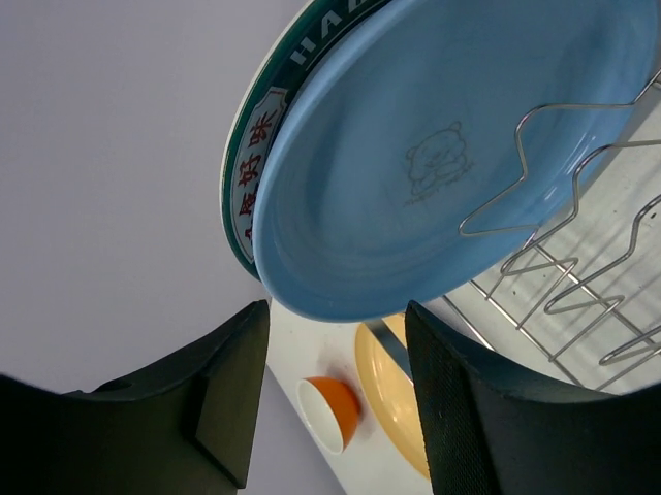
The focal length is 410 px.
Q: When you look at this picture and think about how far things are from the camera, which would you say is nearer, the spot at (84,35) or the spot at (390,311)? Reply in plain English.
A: In the depth comparison of the spot at (84,35) and the spot at (390,311), the closer one is the spot at (390,311).
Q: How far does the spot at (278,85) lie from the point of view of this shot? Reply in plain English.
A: The depth of the spot at (278,85) is 13.7 centimetres.
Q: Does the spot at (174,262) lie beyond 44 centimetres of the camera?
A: Yes.
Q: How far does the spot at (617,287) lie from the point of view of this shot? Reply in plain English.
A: The spot at (617,287) has a depth from the camera of 24.8 centimetres.
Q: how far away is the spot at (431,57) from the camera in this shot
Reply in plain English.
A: The depth of the spot at (431,57) is 14.5 centimetres.
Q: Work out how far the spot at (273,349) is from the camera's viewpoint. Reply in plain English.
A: In this image, the depth of the spot at (273,349) is roughly 82.8 centimetres.
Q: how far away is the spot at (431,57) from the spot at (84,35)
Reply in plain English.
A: The actual distance between the spot at (84,35) and the spot at (431,57) is close to 32.0 centimetres.
